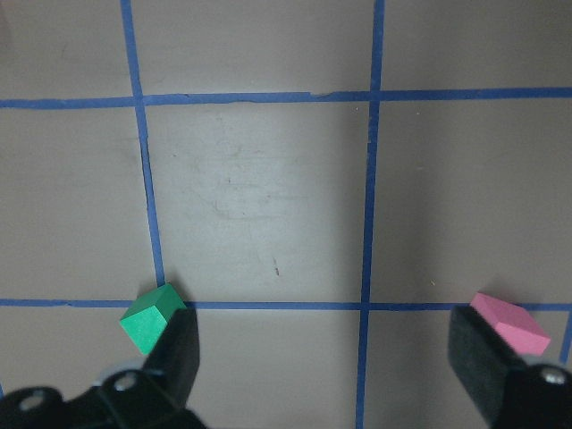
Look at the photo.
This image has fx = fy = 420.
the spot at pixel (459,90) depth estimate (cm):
40.7
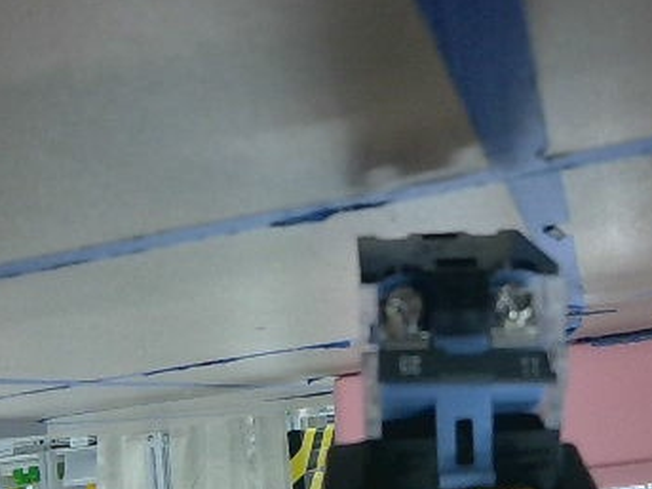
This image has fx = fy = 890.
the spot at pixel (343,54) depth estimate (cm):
9.4
